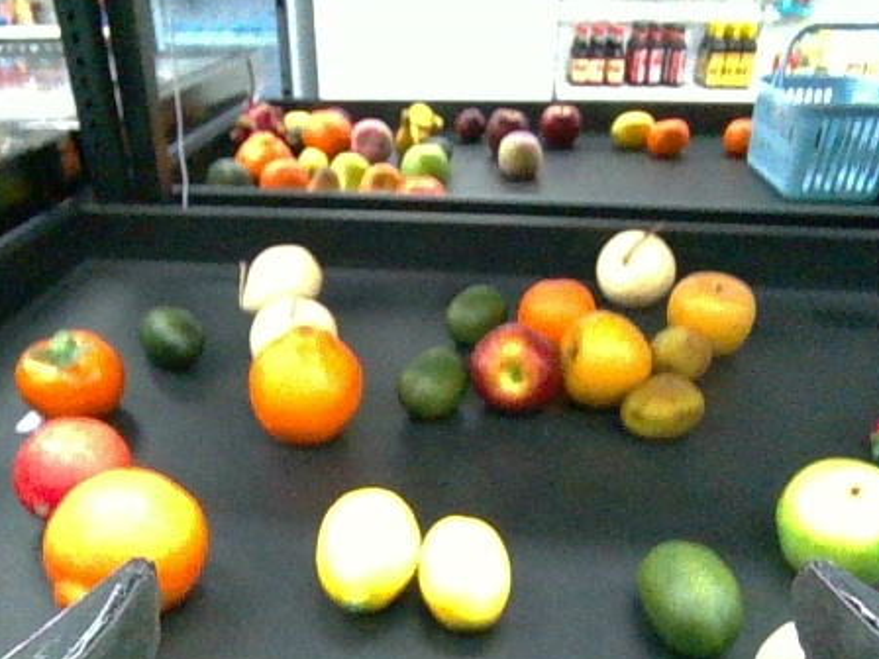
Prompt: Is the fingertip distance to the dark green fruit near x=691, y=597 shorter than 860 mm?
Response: yes

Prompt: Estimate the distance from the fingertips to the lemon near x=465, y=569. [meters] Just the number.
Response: 0.386

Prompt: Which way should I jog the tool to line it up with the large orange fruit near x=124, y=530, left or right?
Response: left

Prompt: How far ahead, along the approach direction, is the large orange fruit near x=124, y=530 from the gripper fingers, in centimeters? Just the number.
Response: 28.6

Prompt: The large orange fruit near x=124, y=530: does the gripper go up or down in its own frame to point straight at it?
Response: down

